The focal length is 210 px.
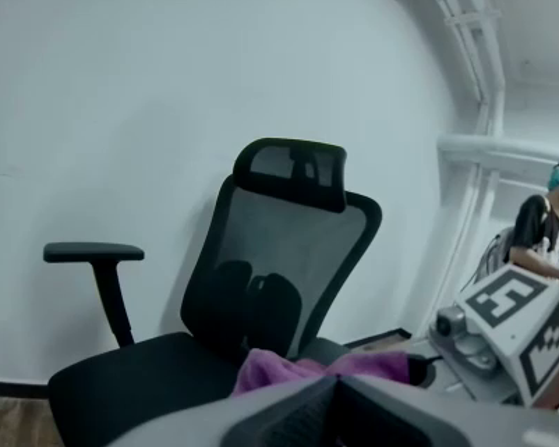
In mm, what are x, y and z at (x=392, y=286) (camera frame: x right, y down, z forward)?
(1216, 648, 1970)

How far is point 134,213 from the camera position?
31.92 inches

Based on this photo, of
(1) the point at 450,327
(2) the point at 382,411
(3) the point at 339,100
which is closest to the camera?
(2) the point at 382,411

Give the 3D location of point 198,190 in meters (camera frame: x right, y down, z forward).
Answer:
(-0.351, -0.151, 0.937)

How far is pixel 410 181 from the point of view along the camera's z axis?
1802 millimetres

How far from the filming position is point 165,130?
2.765 feet

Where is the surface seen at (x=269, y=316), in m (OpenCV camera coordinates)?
(-0.032, 0.244, 0.521)

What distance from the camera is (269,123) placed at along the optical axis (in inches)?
42.23

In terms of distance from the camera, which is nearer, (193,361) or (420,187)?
(193,361)

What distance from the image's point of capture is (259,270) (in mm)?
571

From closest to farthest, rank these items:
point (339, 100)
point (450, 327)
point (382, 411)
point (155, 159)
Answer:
point (382, 411) → point (450, 327) → point (155, 159) → point (339, 100)

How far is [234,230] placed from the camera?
607 mm

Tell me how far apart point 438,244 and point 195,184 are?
8.742 feet

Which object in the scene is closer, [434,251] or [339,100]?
[339,100]

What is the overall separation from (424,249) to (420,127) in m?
1.449

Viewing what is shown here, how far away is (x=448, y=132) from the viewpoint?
2.078 meters

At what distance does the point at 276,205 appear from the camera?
62.0 cm

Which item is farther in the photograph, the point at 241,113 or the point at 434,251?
the point at 434,251

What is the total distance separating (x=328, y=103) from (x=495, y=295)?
137.1cm

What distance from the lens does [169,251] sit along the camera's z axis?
890mm

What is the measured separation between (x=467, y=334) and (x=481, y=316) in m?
0.020

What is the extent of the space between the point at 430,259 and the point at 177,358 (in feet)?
9.103

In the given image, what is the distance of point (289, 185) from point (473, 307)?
0.544 meters
